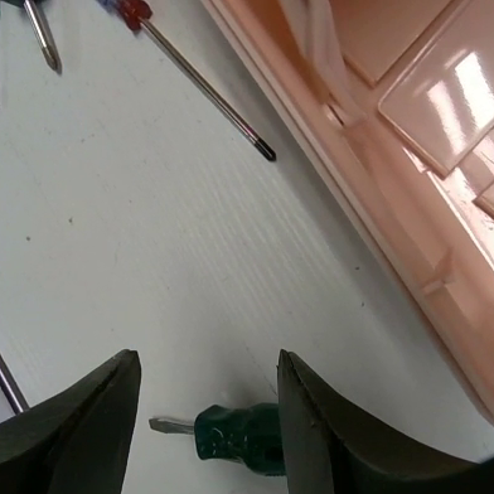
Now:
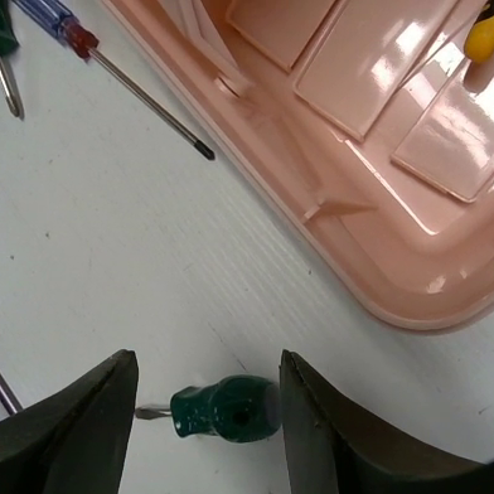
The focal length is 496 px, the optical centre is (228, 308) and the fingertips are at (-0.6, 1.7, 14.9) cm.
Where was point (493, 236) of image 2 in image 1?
out of view
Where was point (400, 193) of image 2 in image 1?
[479, 238]
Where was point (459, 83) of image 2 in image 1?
out of view
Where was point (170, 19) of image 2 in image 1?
[290, 31]
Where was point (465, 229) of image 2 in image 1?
out of view
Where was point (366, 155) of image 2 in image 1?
[448, 191]
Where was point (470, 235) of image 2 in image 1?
out of view
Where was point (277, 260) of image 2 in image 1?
[328, 286]
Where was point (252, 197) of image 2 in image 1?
[310, 214]
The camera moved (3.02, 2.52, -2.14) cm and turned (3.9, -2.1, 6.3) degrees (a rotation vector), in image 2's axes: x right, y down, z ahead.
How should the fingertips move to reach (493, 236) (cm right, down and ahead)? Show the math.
Match in image 1: out of view, so can't triangulate
Depth ≈ 20.4 cm
Right of the camera = (x - centre x) · depth / focal length = (493 - 228) · 20.4 / 496 = 10.9 cm
Down from the camera = (y - centre y) · depth / focal length = (236 - 308) · 20.4 / 496 = -3.0 cm
Offset = (right, down, depth) - fingertips = (10.9, -3.0, 20.4) - (-0.6, 1.7, 14.9) = (11.5, -4.7, 5.5) cm
If I closed now, would that point be between the fingertips? no
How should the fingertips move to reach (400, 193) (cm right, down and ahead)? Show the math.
Match in image 1: (479, 238)
Lens distortion: small
With the camera's turn undone = (479, 238) rotated by (-3.9, 2.1, -6.3) degrees = (492, 243)
Parallax in x = 492 - 400 = 92 px
Pixels from centre = 492 - 228 = 264 px
Depth = (focal length · move right - pixels from centre · move ahead) / parallax = (496 · 3.02 - 264 · (-2.14)) / 92 = (1497.92 - (-564.96)) / 92 = 2062.88 / 92 = 22.4 cm
Right of the camera = (x - centre x) · depth / focal length = (400 - 228) · 22.4 / 496 = 7.8 cm
Down from the camera = (y - centre y) · depth / focal length = (193 - 308) · 22.4 / 496 = -5.2 cm
Offset = (right, down, depth) - fingertips = (7.8, -5.2, 22.4) - (-0.6, 1.7, 14.9) = (8.4, -6.9, 7.5) cm
If I closed now, would that point be between the fingertips? no
